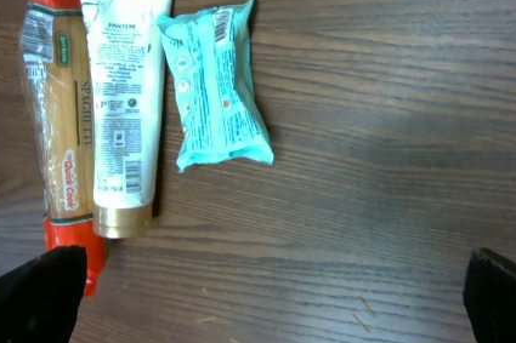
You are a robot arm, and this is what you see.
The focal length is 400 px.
The black barcode seen at (131, 164), left of the hand or right of it?
a. left b. right
Answer: a
What advance is still needed to bring the fingertips level with the black barcode seen at (131, 164)?
a. 12.4 centimeters b. 7.6 centimeters c. 20.4 centimeters d. 33.5 centimeters
Answer: c
